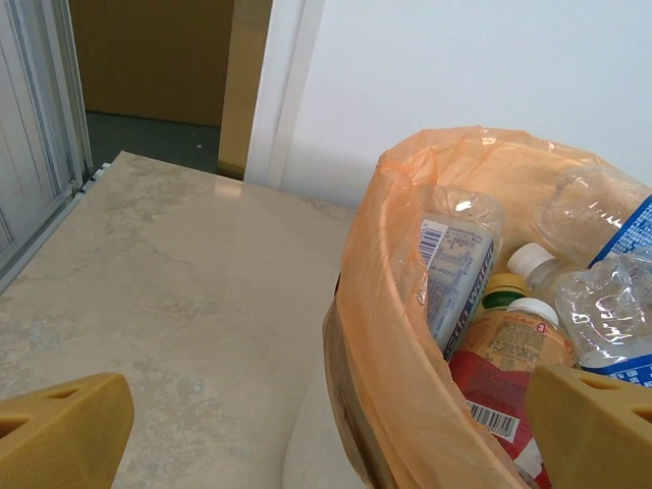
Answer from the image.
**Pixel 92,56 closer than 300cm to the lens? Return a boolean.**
True

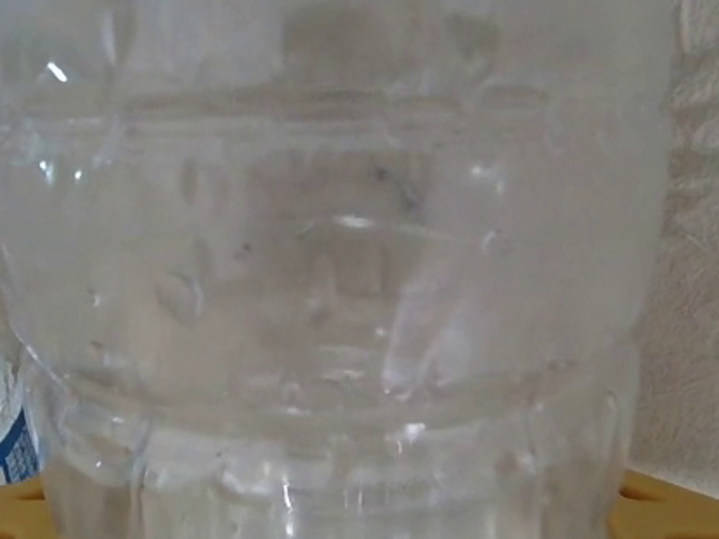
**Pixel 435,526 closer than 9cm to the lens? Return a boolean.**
True

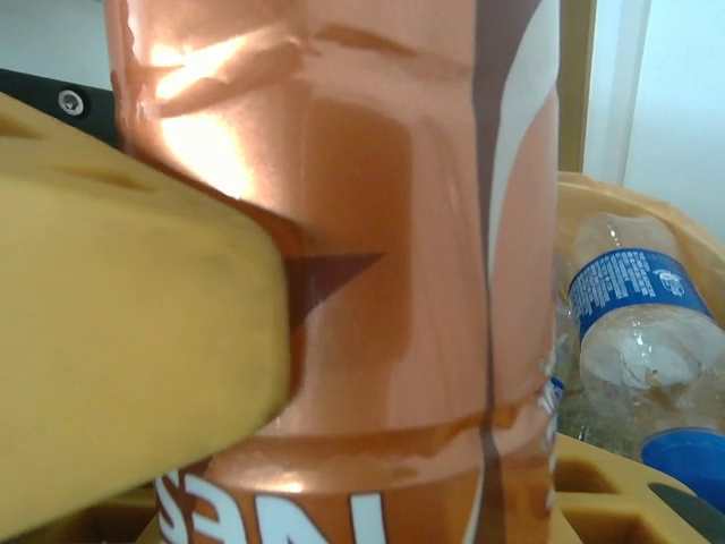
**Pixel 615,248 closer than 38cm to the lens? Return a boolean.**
True

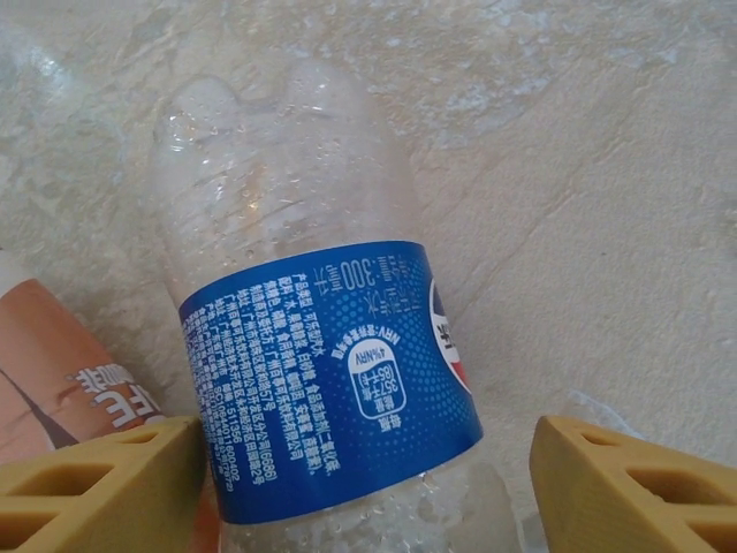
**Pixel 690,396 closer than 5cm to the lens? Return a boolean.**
False

